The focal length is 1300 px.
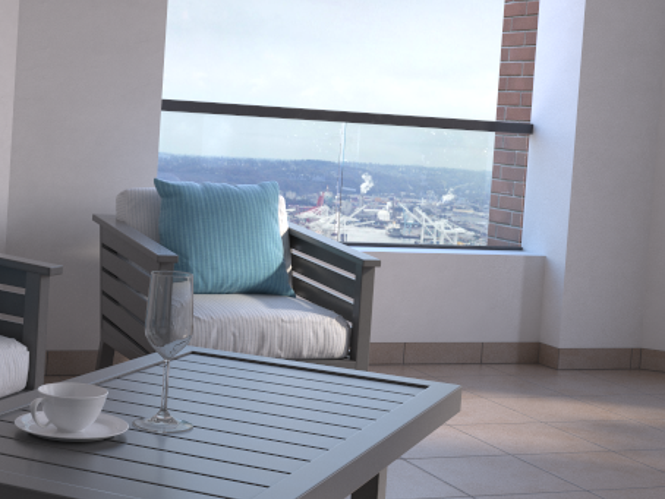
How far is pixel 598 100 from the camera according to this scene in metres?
5.95

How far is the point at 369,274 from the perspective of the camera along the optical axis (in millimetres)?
4455

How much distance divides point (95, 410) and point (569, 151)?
403 cm

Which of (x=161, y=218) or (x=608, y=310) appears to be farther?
(x=608, y=310)

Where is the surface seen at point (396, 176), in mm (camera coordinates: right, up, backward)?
(286, 334, -5941)

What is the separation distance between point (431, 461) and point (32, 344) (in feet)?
4.42

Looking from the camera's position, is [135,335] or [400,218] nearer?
[135,335]

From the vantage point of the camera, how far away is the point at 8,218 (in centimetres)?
484

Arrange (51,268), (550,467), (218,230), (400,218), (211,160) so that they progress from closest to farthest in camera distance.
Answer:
(51,268), (550,467), (218,230), (211,160), (400,218)

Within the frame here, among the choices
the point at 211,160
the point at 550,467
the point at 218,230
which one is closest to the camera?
the point at 550,467

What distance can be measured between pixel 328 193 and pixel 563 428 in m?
1.56

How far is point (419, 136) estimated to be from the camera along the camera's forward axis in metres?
5.97

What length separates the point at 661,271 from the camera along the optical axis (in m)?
6.15

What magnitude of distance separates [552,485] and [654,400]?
1.59m

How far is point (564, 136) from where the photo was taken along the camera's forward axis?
19.6 ft

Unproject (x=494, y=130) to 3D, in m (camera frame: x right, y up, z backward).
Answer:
(0.75, 0.55, -6.11)

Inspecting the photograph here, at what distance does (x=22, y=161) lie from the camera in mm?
4840

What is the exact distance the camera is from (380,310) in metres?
5.76

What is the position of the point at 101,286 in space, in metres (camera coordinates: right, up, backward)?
(-0.85, -0.14, -4.73)

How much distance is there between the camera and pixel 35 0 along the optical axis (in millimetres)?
4786

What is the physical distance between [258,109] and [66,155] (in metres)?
1.00

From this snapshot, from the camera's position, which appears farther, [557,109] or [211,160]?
[557,109]

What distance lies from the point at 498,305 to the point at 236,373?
3221mm
